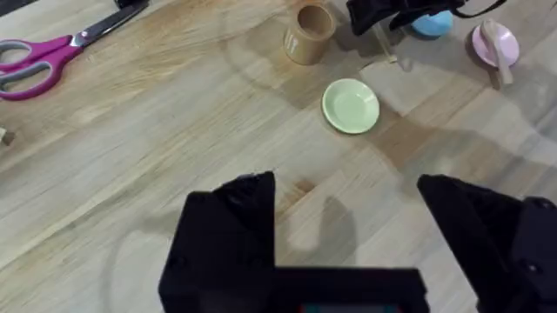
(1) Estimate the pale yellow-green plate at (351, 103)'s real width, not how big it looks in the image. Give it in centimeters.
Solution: The pale yellow-green plate at (351, 103): about 7.9cm.
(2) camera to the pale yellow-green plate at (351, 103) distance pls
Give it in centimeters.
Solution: It's 43.3cm away.
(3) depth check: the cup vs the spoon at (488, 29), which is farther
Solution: The spoon is further away.
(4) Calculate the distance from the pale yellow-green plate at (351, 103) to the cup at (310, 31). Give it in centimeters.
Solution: 10.9cm
